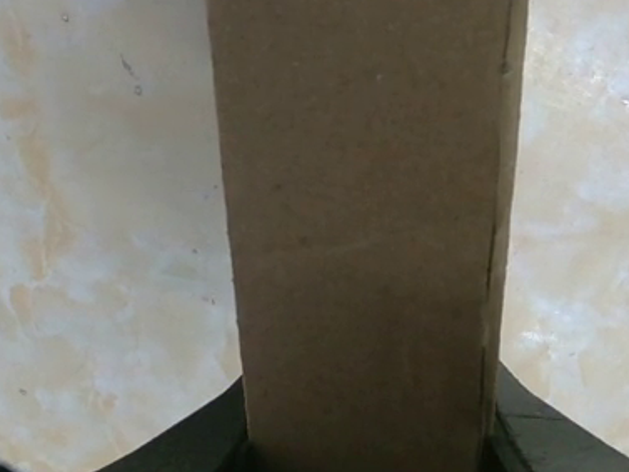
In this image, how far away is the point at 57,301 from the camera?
0.788ft

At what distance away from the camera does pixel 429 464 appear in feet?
0.286

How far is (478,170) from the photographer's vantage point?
2.85 inches

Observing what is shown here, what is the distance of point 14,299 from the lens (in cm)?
24.1

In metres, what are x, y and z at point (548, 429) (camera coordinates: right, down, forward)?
(0.031, 0.026, 0.093)

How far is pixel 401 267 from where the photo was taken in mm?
77

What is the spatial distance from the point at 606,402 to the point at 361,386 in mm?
189

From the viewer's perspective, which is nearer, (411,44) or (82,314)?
(411,44)

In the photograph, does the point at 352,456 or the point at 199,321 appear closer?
the point at 352,456

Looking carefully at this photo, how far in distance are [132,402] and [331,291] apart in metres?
0.194

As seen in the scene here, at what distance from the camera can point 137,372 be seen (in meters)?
0.250

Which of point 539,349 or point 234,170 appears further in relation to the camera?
point 539,349

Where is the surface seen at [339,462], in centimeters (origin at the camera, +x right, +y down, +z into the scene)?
(0.3, 2.8, 8.9)

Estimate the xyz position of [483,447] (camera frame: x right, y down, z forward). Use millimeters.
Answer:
(23, 28, 94)

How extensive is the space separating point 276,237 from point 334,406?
2.3 cm

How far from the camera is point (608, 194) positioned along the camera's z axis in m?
0.211

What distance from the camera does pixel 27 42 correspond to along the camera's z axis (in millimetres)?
207

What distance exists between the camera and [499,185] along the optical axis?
73 mm

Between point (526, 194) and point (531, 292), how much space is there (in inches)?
1.34

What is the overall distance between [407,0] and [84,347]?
208 mm
